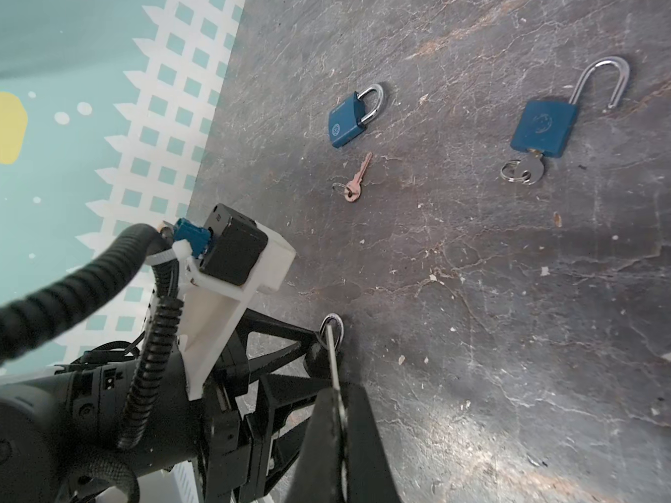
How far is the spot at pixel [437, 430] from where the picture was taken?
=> Looks like 7.8 inches.
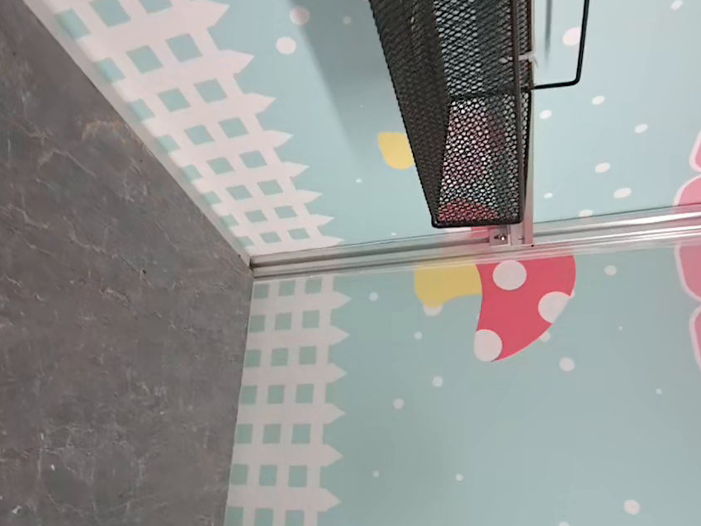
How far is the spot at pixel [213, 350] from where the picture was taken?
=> Looks like 30.4 inches.
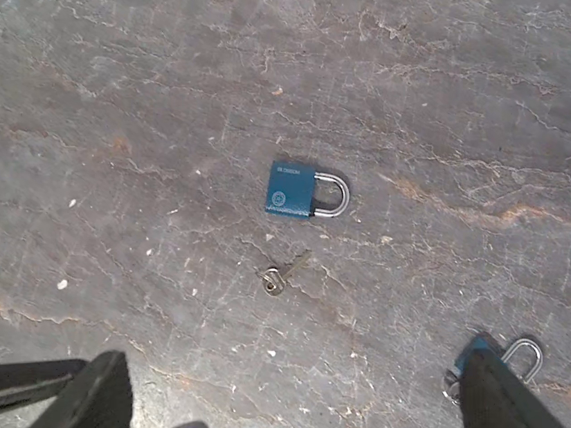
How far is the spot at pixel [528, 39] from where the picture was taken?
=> Looks like 14.1 inches.
